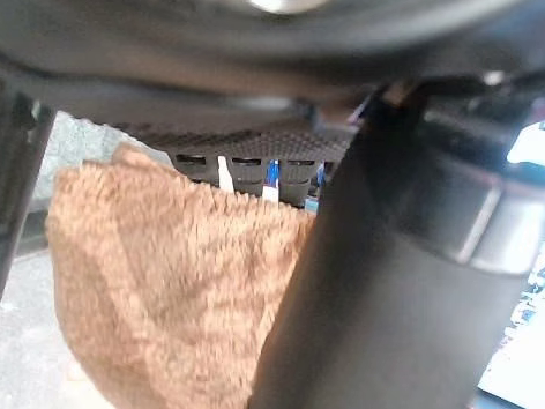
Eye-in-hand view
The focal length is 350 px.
Operator: How far is the spot at (308, 54) from where the picture was taken? Tell me briefly.
Robot: The spot at (308, 54) appears at a camera distance of 0.053 m.
Operator: The spot at (57, 47) is how far from the camera? Tell me briefly.
Robot: From the viewpoint of this photo, the spot at (57, 47) is 0.054 m away.
Operator: Would the spot at (314, 237) be farther from the viewpoint than the spot at (413, 15)?
Robot: yes
Operator: How far is the spot at (450, 367) from the spot at (107, 112)? Tell me briefly.
Robot: A string stretched from the spot at (450, 367) to the spot at (107, 112) would measure 0.078 m.
